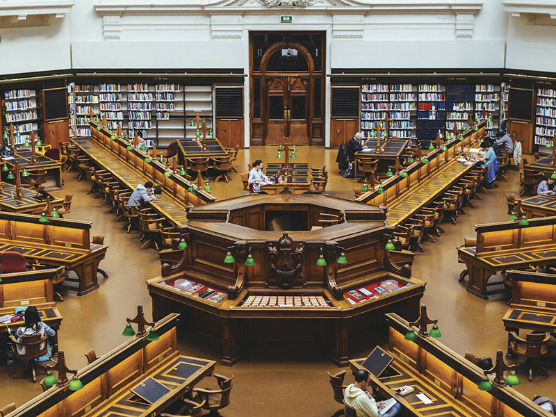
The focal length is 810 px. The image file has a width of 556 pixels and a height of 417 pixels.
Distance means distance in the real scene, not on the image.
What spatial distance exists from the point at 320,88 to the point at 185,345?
516 inches

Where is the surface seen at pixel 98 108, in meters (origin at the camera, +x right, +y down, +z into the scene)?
(-4.94, -2.76, 22.45)

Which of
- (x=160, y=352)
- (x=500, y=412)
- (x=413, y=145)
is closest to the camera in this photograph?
(x=500, y=412)

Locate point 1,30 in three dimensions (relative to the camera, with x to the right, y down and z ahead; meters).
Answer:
(-6.91, -4.46, 20.43)

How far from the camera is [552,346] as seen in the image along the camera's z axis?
10.6 meters

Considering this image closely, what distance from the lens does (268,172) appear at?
1669cm

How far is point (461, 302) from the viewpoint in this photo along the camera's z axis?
39.8 feet

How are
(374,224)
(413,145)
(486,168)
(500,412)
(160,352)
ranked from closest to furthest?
(500,412), (160,352), (374,224), (486,168), (413,145)

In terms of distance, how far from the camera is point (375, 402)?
859 cm

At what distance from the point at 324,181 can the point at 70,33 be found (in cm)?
929

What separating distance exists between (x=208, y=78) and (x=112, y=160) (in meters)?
4.98

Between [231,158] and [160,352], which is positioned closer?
[160,352]

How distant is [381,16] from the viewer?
2190cm

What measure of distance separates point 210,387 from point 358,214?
3.44m

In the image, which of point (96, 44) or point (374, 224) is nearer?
point (374, 224)

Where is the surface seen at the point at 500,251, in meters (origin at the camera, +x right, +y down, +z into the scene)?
(3.44, 0.67, 12.56)

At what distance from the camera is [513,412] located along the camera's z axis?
767 centimetres

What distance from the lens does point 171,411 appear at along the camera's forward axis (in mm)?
8776

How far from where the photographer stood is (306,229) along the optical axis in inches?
499

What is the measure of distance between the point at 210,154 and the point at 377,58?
19.7ft

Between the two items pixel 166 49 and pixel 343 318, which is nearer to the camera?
pixel 343 318

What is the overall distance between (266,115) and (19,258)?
12100mm

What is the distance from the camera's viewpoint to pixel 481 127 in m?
20.6
